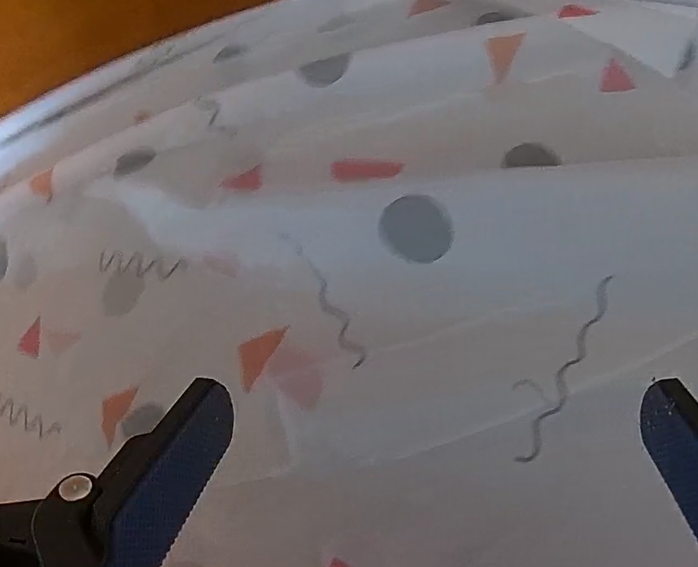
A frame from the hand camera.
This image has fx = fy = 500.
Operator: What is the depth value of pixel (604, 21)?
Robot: 0.244 meters
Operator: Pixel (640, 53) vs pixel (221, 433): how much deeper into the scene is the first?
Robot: 0.123 meters
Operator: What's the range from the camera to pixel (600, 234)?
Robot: 0.182 meters
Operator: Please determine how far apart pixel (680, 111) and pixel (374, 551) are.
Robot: 0.283 meters
